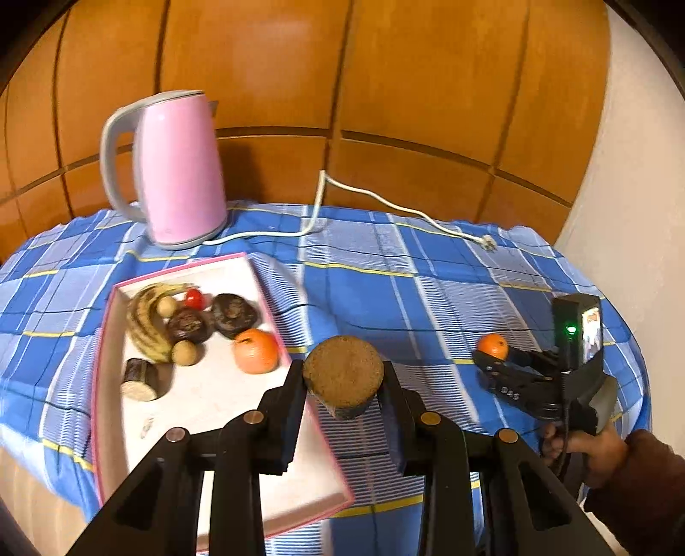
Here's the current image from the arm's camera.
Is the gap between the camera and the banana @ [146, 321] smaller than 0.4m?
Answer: Yes.
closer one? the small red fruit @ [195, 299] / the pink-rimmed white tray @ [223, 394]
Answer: The pink-rimmed white tray.
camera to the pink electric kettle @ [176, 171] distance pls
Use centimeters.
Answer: Approx. 27.5cm.
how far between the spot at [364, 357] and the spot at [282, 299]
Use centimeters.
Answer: Approx. 19.2cm.
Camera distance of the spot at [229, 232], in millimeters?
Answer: Approx. 390mm.
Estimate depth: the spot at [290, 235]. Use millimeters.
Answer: Approx. 404mm.
